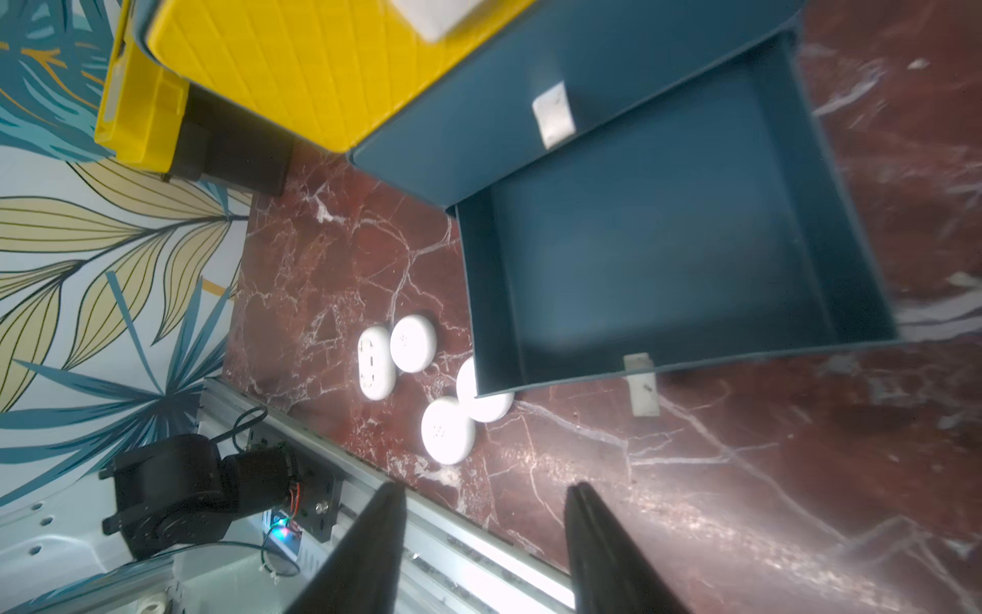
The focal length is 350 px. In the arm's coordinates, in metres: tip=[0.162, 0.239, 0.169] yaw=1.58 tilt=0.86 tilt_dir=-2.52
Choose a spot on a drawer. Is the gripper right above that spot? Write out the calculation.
Drawer: at (622, 49)
Spot straight below the gripper: (621, 431)
Error right in the picture: about 0.038 m
Error up in the picture: about 0.148 m
Picture right, in the arm's axes = (cos(yaw), sin(yaw)) = (cos(1.58), sin(1.58)) = (-0.009, 1.000)
Picture up, in the arm's axes = (-sin(yaw), cos(yaw)) = (-1.000, -0.009)
Move = error right * picture right + error up * picture up = 0.038 * (-0.009, 1.000) + 0.148 * (-1.000, -0.009) = (-0.148, 0.037) m
Target = tip + move = (0.162, 0.239) + (-0.148, 0.037) = (0.014, 0.276) m
Distance to move = sqrt((-0.148)^2 + 0.037^2) = 0.153 m
Lined up (within 0.02 m)? 0.153 >= 0.02, so no
